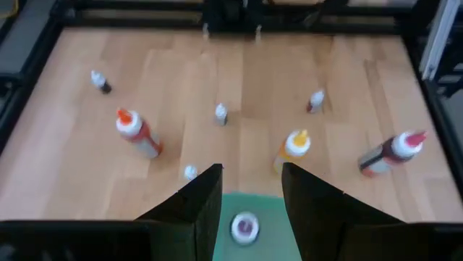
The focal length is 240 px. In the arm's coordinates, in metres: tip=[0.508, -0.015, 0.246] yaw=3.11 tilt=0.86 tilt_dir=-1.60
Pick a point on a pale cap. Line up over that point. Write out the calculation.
Pale cap: pixel (244, 228)
Spot straight below the gripper: (242, 232)
Offset right in the picture ≈ 0.003 m
Offset up in the picture ≈ 0.005 m
Picture right, in the arm's axes = (cos(yaw), sin(yaw)) = (cos(3.11), sin(3.11)) = (-1.000, 0.032)
Picture up, in the arm's axes = (-sin(yaw), cos(yaw)) = (-0.032, -1.000)
Move = offset right × picture right + offset up × picture up = 0.003 × (-1.000, 0.032) + 0.005 × (-0.032, -1.000) = (-0.003, -0.005) m
New position = tip + move = (0.508, -0.015) + (-0.003, -0.005) = (0.505, -0.020) m
Distance to move = √((-0.003)² + (-0.005)²) = 0.006 m
Lined up to begin with (within 0.02 m)? 0.006 < 0.02, so yes
